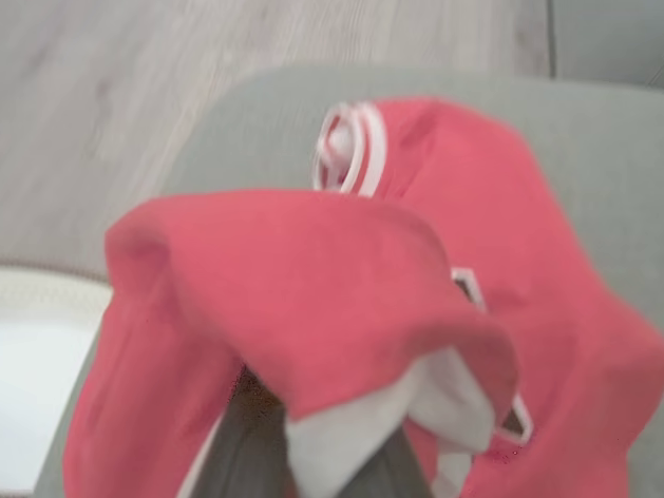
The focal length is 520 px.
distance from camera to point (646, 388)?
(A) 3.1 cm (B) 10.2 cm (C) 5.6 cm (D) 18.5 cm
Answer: (D)
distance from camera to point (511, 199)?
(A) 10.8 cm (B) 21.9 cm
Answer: (B)
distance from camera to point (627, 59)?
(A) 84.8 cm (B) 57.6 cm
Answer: (B)
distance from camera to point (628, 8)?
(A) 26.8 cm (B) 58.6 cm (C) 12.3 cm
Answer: (B)
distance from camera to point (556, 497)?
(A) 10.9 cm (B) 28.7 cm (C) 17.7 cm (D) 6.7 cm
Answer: (C)
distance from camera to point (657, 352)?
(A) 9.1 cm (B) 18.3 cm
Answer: (B)
